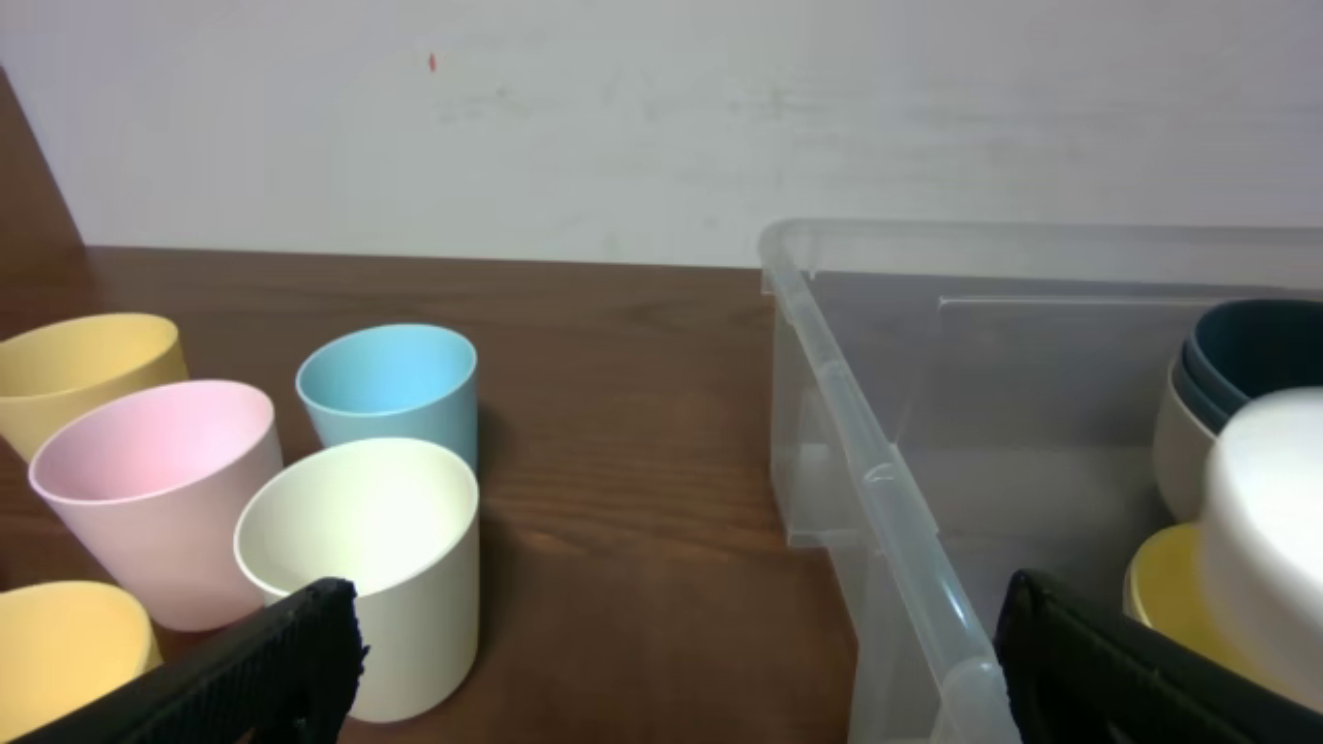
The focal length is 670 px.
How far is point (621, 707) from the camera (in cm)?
25.6
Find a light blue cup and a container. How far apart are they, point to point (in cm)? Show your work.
Light blue cup: at (387, 381), depth ≈ 33.8 cm
Container: at (980, 339), depth ≈ 35.5 cm
Gap across the image ≈ 30.8 cm
Depth gap = 35.5 − 33.8 = 1.7 cm
Straight-line distance = √(gap across the image² + depth gap²) = √(30.8² + 1.7²) = 30.8 cm
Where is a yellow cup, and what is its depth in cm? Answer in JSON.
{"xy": [98, 358], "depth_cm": 32.7}
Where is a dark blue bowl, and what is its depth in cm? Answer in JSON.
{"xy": [1251, 354], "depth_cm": 35.0}
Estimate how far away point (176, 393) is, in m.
0.282
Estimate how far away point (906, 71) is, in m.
0.519
